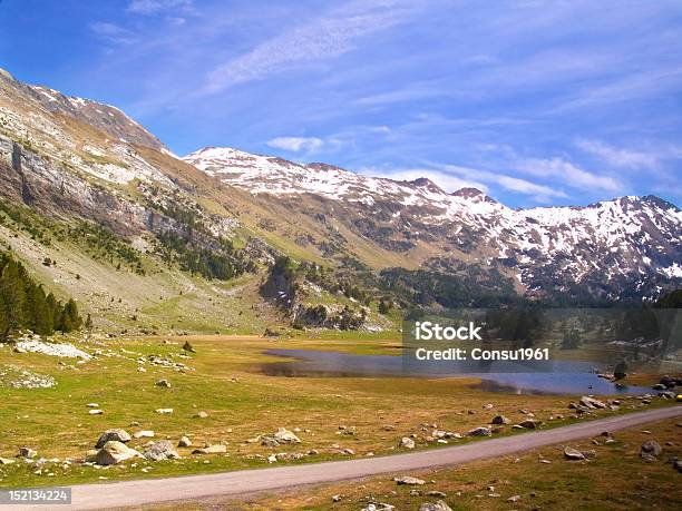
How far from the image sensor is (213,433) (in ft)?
154

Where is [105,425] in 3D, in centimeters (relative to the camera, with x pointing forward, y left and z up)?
(4656, 2110, -1526)

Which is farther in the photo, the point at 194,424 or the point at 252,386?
the point at 252,386

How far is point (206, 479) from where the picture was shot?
31578 mm

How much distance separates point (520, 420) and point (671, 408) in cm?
2464

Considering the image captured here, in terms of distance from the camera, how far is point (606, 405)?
2623 inches

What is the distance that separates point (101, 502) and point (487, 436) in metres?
33.9

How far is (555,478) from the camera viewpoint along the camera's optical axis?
3145 cm

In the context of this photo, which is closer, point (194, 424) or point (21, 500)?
point (21, 500)

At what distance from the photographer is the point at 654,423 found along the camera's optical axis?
53.0 m

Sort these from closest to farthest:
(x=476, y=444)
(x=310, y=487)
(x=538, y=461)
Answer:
(x=310, y=487) → (x=538, y=461) → (x=476, y=444)

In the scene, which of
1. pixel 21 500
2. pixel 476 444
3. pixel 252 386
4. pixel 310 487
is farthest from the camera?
pixel 252 386

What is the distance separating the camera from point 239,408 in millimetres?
61844

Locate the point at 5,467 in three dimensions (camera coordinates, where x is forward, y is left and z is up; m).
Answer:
(31.27, 20.20, -12.73)

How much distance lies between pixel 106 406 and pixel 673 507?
5020 centimetres

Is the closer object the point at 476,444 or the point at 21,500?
the point at 21,500

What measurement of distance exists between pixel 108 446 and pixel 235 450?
9.64m

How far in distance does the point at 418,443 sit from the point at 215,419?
2194 centimetres

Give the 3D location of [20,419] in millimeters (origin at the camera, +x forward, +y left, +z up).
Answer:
(44781, 27583, -14103)

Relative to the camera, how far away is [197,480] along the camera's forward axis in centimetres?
3120

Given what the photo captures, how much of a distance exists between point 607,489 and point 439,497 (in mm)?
9515

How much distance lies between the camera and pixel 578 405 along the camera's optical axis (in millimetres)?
63906

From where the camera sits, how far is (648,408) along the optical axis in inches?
2616
